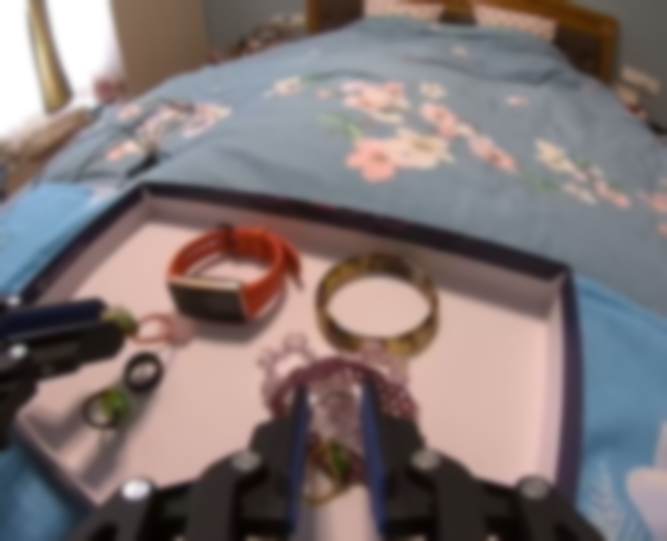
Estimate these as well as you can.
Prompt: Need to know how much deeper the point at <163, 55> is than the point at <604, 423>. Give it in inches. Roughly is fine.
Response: 74 inches

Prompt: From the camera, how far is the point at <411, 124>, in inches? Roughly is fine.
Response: 20 inches

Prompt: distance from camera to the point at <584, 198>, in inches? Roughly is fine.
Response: 17 inches

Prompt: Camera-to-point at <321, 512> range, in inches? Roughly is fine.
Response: 4 inches

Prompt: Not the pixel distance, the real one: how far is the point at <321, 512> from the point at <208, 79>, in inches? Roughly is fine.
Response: 48 inches

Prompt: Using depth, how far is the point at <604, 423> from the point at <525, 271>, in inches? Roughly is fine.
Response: 3 inches

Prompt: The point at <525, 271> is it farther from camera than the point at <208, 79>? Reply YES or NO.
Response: NO

